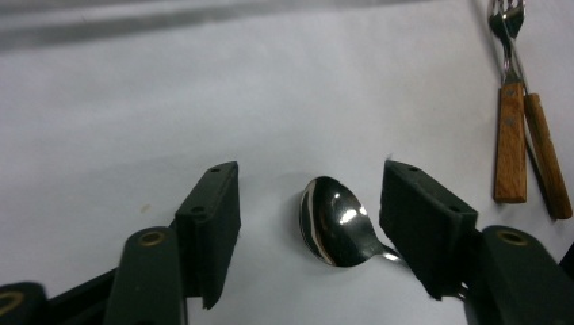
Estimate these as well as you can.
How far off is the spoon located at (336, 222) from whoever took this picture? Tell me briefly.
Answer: Around 11.9 centimetres.
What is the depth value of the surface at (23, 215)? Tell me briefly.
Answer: Estimated at 8.9 centimetres.
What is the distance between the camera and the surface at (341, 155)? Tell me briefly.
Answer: Roughly 14.9 centimetres.
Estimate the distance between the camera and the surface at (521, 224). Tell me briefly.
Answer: Approximately 20.8 centimetres.
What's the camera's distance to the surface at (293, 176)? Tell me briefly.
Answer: Roughly 13.4 centimetres from the viewpoint.
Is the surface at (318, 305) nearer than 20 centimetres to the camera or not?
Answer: Yes
